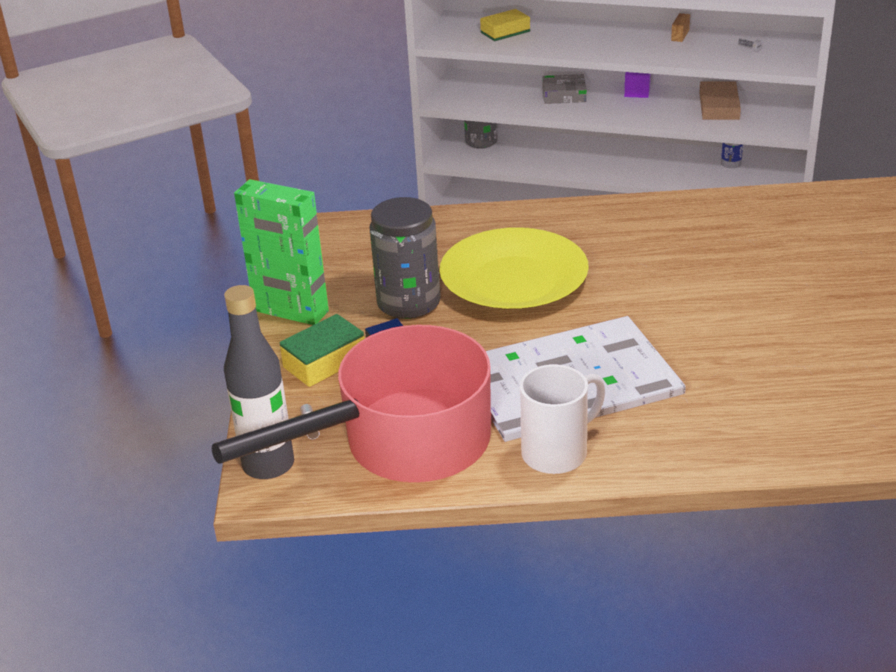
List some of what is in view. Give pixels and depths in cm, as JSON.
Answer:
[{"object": "sponge", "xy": [319, 349], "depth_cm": 158.5}, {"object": "jar", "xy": [405, 257], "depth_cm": 163.6}]

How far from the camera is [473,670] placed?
6.651ft

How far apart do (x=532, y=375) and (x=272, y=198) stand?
1.351ft

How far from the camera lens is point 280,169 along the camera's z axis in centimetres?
339.2

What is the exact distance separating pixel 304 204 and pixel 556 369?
390 millimetres

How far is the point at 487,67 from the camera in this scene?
282.7 cm

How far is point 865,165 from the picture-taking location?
325.7 cm

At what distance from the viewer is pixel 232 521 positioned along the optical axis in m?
1.405

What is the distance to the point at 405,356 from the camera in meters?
1.540

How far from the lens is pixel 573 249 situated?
177.4cm

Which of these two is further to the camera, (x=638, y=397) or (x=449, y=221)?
(x=449, y=221)

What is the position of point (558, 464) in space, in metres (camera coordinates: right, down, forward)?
(0.122, 0.141, 1.433)

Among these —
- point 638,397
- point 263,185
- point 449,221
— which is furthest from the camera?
point 449,221

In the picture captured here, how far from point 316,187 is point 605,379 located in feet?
6.165

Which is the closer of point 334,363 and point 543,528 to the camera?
point 334,363

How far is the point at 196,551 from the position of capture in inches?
89.33

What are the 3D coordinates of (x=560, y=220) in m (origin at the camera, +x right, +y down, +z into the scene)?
(0.162, -0.167, 1.880)

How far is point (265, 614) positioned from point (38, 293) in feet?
3.871
